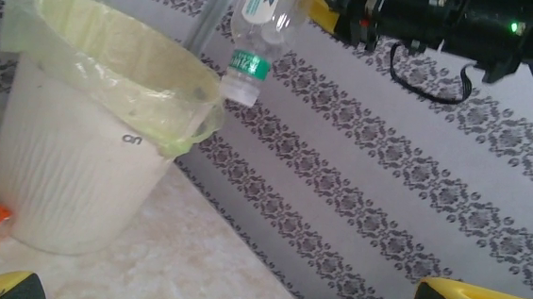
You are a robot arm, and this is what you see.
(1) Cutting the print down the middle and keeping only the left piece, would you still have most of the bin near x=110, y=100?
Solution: Yes
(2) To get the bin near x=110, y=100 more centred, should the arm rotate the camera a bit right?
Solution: No
